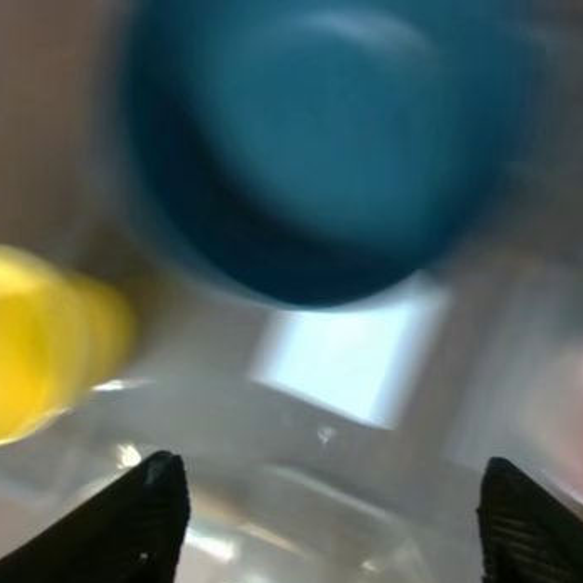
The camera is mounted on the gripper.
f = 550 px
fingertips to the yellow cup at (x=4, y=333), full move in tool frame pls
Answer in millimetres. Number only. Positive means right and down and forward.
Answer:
-142, 40, 137
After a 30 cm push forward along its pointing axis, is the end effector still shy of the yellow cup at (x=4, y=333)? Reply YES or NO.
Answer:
NO
